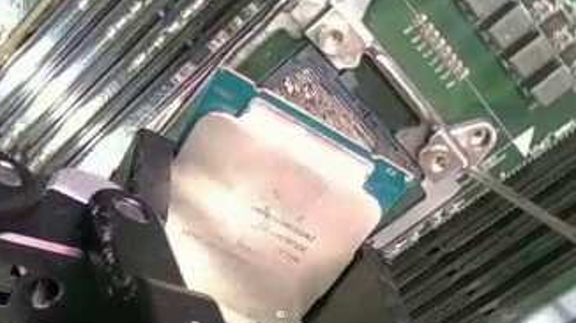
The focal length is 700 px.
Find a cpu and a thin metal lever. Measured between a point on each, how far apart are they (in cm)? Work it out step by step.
Cpu: at (265, 216), depth ≈ 14.2 cm
Thin metal lever: at (557, 225), depth ≈ 16.1 cm
Difference in the image plane ≈ 6.9 cm
Depth difference = 16.1 − 14.2 = 1.9 cm
Straight-line distance = √(difference in the image plane² + depth difference²) = √(6.9² + 1.9²) = 7.2 cm
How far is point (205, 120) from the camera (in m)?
0.132
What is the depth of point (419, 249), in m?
0.216
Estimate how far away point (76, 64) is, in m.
0.188
